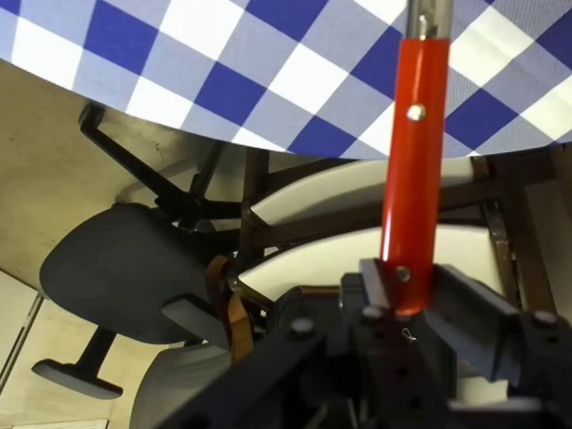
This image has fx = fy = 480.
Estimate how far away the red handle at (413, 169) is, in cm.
15.3
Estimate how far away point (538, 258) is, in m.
0.748
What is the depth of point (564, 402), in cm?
8.8
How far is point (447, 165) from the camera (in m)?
0.881
